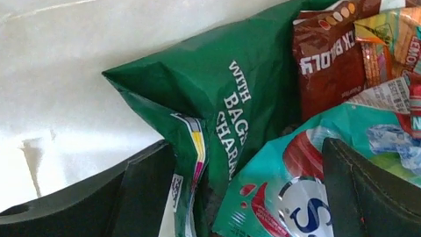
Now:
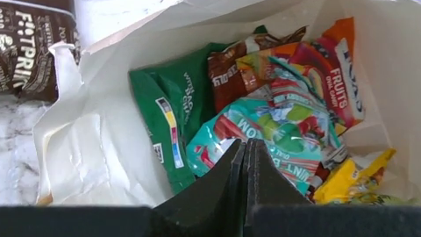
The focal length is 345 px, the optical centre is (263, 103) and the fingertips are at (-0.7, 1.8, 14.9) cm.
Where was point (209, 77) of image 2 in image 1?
[295, 57]
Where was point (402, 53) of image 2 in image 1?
out of view
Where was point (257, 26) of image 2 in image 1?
out of view
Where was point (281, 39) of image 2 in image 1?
out of view
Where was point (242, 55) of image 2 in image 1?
[369, 15]
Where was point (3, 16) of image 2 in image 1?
out of view
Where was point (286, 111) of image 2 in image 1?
out of view
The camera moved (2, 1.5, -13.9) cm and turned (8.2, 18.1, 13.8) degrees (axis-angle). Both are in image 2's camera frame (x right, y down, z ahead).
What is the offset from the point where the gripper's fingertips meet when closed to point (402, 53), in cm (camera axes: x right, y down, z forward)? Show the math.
Match in image 1: out of view, so can't triangulate
Depth ≈ 31.7 cm
Right of the camera = (x − centre x) × depth ÷ focal length = (402 − 263) × 31.7 ÷ 345 = 12.8 cm
Down from the camera = (y − centre y) × depth ÷ focal length = (53 − 103) × 31.7 ÷ 345 = -4.6 cm
Offset = (right, down, depth) − fingertips = (12.8, -4.6, 31.7) − (-0.7, 1.8, 14.9) = (13.5, -6.4, 16.8) cm
If I closed now, would that point be between the fingertips? no
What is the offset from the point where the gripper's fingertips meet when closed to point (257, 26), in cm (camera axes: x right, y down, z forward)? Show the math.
Match in image 1: out of view, so can't triangulate
Depth ≈ 35.4 cm
Right of the camera = (x − centre x) × depth ÷ focal length = (257 − 263) × 35.4 ÷ 345 = -0.6 cm
Down from the camera = (y − centre y) × depth ÷ focal length = (26 − 103) × 35.4 ÷ 345 = -7.9 cm
Offset = (right, down, depth) − fingertips = (-0.6, -7.9, 35.4) − (-0.7, 1.8, 14.9) = (0.1, -9.7, 20.5) cm
If I closed now, would that point be between the fingertips? no
